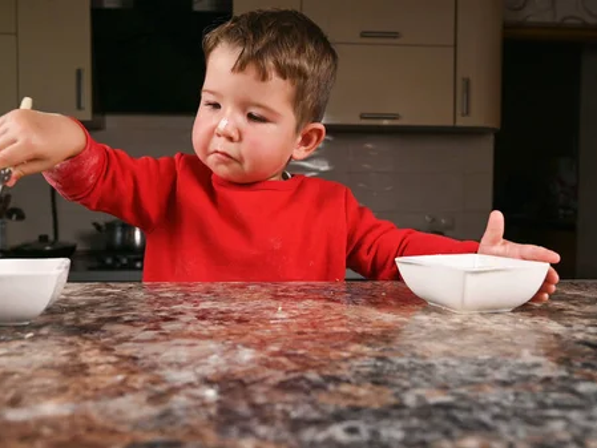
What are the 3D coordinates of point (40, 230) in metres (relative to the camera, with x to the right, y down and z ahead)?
(-1.17, 0.03, 3.03)

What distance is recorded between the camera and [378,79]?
2.95 m

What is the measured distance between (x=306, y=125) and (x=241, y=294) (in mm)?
526

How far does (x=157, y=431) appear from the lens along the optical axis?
0.33 metres

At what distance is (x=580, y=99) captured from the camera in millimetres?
3971

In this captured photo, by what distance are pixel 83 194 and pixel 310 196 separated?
0.45 metres

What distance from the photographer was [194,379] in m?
0.43

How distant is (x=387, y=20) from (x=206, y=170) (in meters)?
1.89

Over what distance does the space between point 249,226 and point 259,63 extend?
0.99 ft

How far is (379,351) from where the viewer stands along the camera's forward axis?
20.2 inches

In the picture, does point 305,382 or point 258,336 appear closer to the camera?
point 305,382

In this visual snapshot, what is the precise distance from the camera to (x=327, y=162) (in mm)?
3227

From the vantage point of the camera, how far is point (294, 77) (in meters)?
1.17

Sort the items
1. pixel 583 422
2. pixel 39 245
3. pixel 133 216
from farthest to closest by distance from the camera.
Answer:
pixel 39 245 > pixel 133 216 > pixel 583 422

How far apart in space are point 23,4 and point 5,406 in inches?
106

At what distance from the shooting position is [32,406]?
37 cm

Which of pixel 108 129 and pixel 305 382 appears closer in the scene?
pixel 305 382

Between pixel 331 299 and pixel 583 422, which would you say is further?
pixel 331 299

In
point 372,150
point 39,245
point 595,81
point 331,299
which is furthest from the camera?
point 595,81

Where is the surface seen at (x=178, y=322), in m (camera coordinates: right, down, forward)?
(-0.11, 0.09, 0.62)

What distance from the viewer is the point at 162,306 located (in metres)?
0.71

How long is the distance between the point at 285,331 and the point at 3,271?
33 cm

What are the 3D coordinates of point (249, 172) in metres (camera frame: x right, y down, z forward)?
(-0.09, -0.09, 1.19)
